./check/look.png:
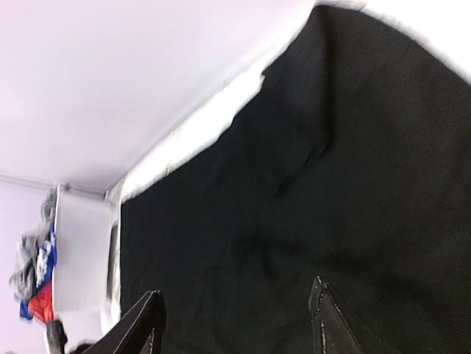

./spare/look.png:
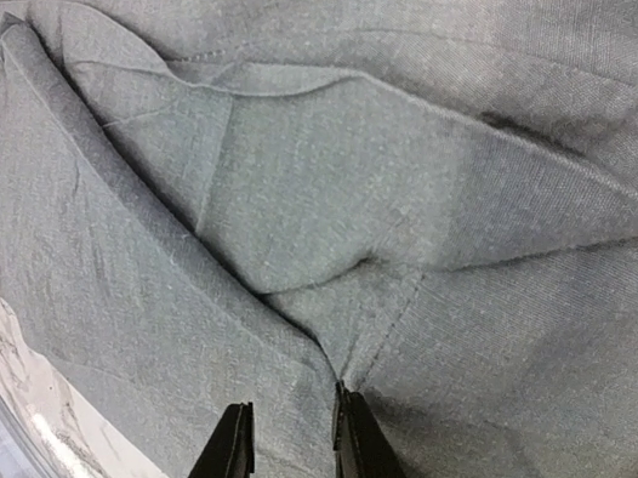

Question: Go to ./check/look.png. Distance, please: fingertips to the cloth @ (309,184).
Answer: 13.4 cm, roughly.

